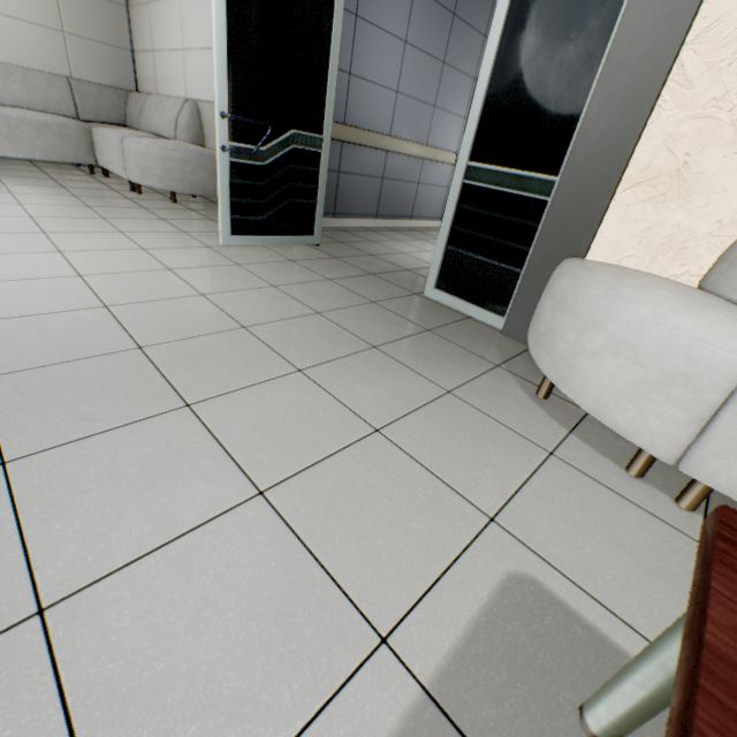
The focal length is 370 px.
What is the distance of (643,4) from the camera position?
5.43 feet

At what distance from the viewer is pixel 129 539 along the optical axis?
902 millimetres

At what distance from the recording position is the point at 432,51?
15.5ft

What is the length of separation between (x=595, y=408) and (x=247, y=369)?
146 cm

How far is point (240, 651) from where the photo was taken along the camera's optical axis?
0.75m

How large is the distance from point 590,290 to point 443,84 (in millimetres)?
5125

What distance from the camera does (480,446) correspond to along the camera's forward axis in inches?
56.7

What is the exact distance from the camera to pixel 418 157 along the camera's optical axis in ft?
17.5

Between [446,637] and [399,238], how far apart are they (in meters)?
4.70

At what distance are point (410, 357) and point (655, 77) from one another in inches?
67.0

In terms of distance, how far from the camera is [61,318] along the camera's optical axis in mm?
1735

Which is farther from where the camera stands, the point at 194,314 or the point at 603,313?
the point at 194,314

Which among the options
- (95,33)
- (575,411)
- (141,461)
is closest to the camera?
(141,461)

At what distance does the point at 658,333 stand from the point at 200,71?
5.53 meters

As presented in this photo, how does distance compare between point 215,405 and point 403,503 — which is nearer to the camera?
point 403,503

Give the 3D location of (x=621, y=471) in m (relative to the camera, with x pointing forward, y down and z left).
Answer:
(1.45, 0.41, -1.00)

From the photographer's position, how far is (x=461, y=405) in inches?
65.6

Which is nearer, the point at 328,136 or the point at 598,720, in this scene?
the point at 598,720

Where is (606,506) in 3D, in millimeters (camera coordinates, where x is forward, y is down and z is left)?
(1275, 476, -823)

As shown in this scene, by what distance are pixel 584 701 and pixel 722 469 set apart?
90 cm

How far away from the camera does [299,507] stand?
1.06m

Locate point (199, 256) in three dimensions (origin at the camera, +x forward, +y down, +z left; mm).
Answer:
(2877, -877, 1317)

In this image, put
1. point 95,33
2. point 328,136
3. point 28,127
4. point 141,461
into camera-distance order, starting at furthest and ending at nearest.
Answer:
point 95,33
point 28,127
point 328,136
point 141,461
